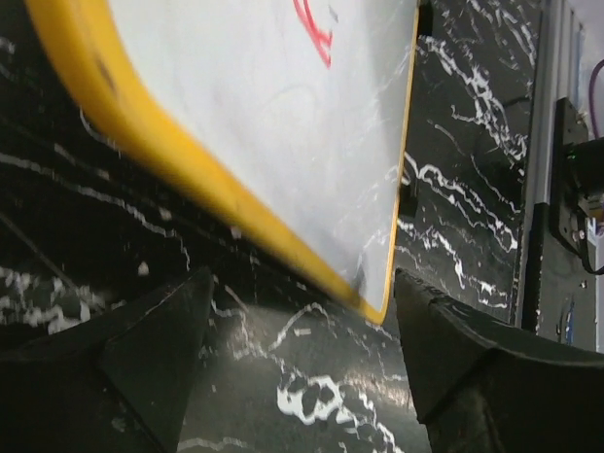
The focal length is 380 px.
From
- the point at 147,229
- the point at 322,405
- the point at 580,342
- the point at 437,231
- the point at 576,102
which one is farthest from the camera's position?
the point at 576,102

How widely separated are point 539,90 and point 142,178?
0.482 m

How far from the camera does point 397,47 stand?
0.750 ft

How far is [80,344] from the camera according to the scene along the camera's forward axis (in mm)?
74

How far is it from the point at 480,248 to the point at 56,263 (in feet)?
0.982

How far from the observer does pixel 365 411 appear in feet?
0.718

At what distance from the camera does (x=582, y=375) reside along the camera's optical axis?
0.048 meters

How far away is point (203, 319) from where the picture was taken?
139mm

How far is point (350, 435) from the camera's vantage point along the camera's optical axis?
8.27 inches

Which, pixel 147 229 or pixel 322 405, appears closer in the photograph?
pixel 147 229

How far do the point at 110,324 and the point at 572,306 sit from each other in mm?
444

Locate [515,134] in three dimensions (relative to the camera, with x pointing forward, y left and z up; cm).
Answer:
(39.0, -22.2, 9.6)

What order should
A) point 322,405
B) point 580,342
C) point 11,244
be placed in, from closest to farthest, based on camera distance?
point 11,244 → point 322,405 → point 580,342

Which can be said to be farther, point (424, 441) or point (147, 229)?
point (147, 229)

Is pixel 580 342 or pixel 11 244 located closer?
pixel 11 244

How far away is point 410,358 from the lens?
0.118 meters

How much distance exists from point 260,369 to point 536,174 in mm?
388

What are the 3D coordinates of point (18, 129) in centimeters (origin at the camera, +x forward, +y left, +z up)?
(14.9, 11.1, 3.8)

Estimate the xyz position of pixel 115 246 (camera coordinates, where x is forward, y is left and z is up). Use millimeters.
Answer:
(160, 79, -8)

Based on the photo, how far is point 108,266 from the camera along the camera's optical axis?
0.158m

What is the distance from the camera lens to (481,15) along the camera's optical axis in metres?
0.396

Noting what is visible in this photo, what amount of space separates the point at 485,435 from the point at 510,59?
45.7 cm

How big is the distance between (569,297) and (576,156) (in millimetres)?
159
